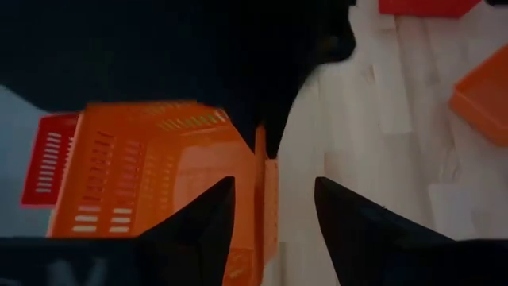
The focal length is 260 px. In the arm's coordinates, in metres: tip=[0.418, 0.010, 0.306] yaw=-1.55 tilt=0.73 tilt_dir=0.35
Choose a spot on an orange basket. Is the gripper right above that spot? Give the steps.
Orange basket: at (489, 102)
Where the gripper would land: (320, 221)
Gap right in the picture: about 0.255 m
Gap up in the picture: about 0.161 m
Picture right, in the arm's axes = (cos(yaw), sin(yaw)) = (cos(-1.55), sin(-1.55)) = (0.021, -1.000)
Picture up, in the arm's axes = (-sin(yaw), cos(yaw)) = (1.000, 0.021)
Move = gap right * picture right + gap up * picture up = 0.255 * (0.021, -1.000) + 0.161 * (1.000, 0.021) = (0.166, -0.252) m
Target = tip + move = (0.418, 0.010) + (0.166, -0.252) = (0.584, -0.242) m
Distance to move = sqrt(0.166^2 + (-0.252)^2) = 0.302 m
Lined up (within 0.02 m)? 0.302 >= 0.02, so no
